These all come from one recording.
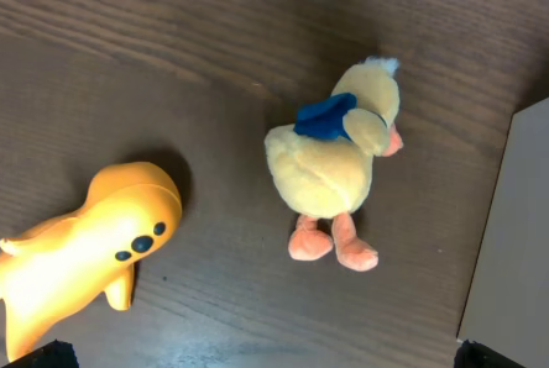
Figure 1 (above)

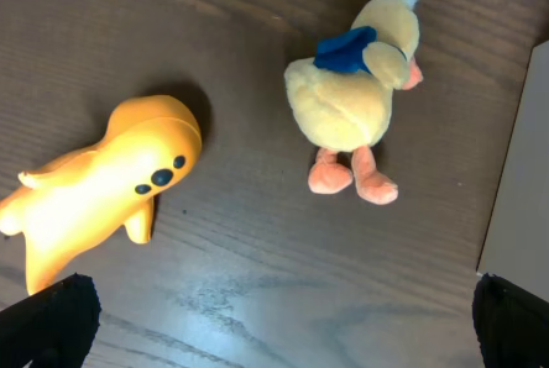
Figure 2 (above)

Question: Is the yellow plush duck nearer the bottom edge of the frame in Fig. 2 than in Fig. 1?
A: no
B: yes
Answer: A: no

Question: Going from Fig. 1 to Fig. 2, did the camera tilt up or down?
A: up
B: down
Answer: B: down

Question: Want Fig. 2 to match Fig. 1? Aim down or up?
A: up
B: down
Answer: A: up

